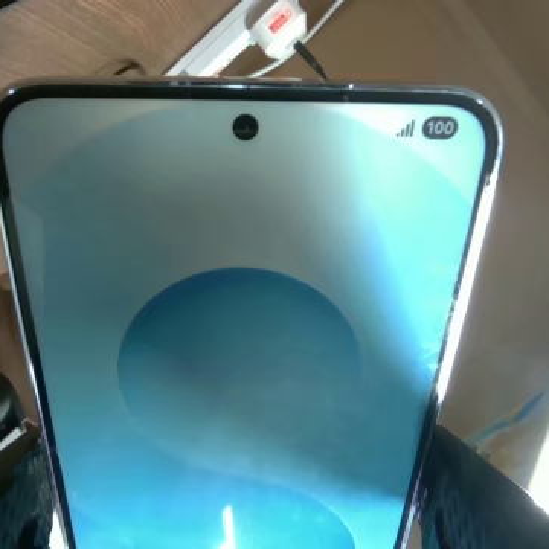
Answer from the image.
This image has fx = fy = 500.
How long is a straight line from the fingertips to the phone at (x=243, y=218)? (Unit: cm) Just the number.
4.9
